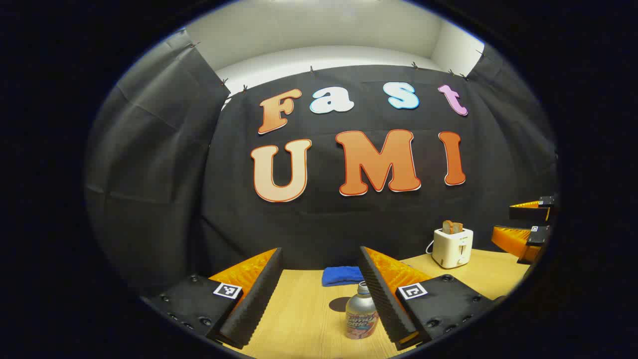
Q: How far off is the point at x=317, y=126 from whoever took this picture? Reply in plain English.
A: I'd say 29.5 inches.
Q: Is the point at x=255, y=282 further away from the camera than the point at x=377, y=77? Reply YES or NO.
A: NO
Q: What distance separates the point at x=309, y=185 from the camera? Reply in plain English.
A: Its depth is about 26.1 inches.
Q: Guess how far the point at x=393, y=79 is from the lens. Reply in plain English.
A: It's 30.1 inches away.
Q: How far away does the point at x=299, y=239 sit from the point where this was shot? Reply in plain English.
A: Approximately 25.0 inches.
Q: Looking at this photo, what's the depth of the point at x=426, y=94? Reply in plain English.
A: That's 26.8 inches.
